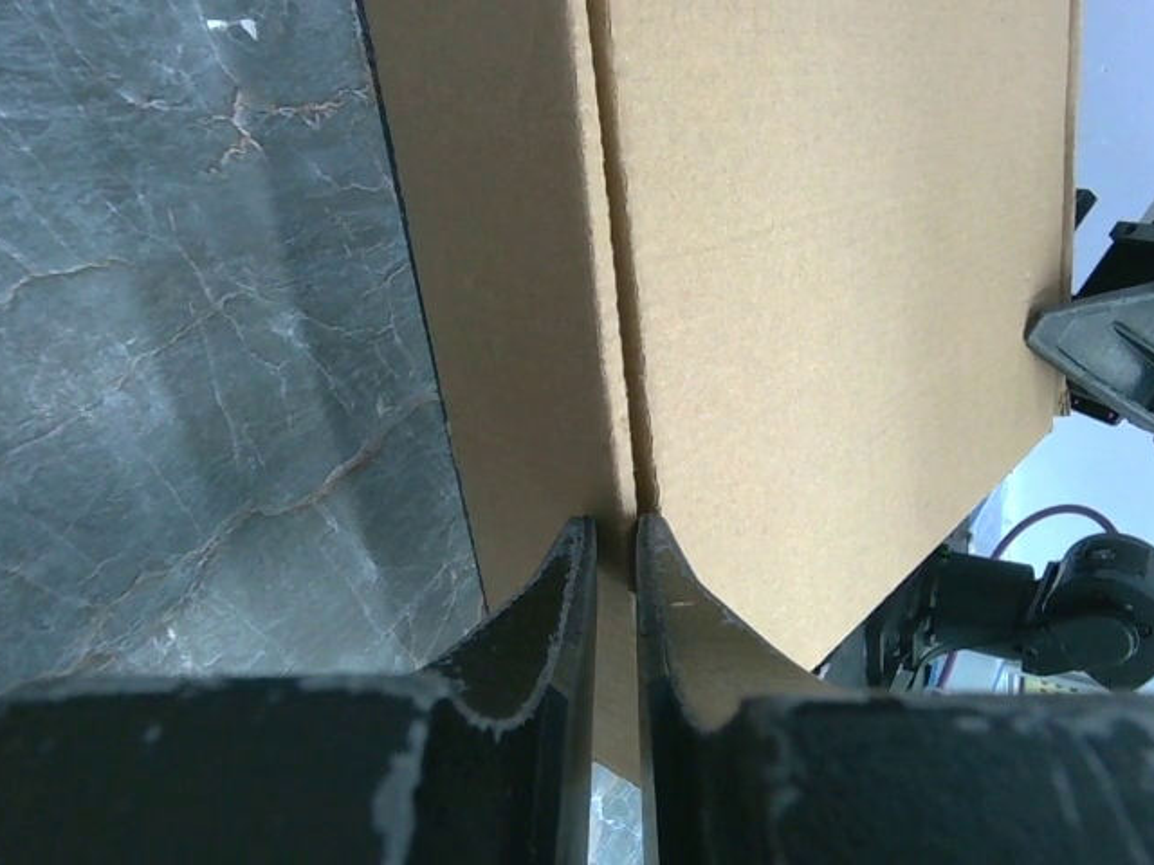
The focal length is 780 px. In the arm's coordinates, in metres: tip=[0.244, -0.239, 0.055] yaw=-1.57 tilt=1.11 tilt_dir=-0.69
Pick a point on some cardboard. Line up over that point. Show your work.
Cardboard: at (736, 190)
Going straight down, the gripper lands at: (504, 511)
Error right in the picture ≈ 0.024 m
Error up in the picture ≈ 0.066 m
Picture right, in the arm's axes = (cos(yaw), sin(yaw)) = (cos(-1.57), sin(-1.57)) = (0.001, -1.000)
Picture up, in the arm's axes = (-sin(yaw), cos(yaw)) = (1.000, 0.001)
Move = error right × picture right + error up × picture up = 0.024 × (0.001, -1.000) + 0.066 × (1.000, 0.001) = (0.066, -0.024) m
Goal = tip + move = (0.244, -0.239) + (0.066, -0.024) = (0.310, -0.263) m
Length of the move = √(0.066² + (-0.024)²) = 0.070 m
Lined up already (within 0.02 m)? 0.070 ≥ 0.02, so no
